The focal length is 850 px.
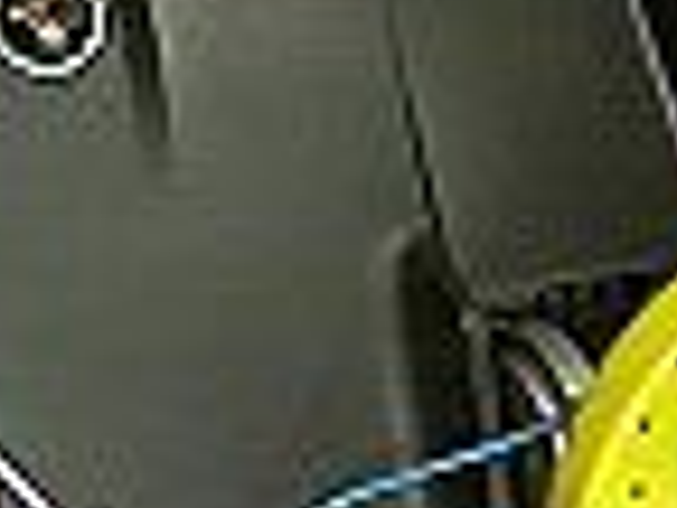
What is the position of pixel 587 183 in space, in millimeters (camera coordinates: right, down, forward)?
(148, -42, 494)

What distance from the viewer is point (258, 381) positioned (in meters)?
0.413

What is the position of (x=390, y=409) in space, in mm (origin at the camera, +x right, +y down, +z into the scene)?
(26, 75, 417)

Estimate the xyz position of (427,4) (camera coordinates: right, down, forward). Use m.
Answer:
(0.055, -0.152, 0.509)

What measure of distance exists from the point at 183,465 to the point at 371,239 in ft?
0.455

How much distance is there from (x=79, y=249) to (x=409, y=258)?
158mm

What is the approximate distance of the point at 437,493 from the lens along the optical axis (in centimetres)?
40.8

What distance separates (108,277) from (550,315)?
0.756ft

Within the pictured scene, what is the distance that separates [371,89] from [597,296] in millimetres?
171

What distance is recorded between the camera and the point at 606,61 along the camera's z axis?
51.5cm

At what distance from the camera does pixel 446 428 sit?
0.404m

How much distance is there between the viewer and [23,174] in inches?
16.20

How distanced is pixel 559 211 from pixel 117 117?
248 mm

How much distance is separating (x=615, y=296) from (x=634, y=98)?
129 millimetres

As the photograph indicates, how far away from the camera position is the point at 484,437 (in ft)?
1.234

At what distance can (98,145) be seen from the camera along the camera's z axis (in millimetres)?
419

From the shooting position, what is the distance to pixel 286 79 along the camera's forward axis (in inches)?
17.37

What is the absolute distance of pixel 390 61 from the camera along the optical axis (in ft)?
1.482
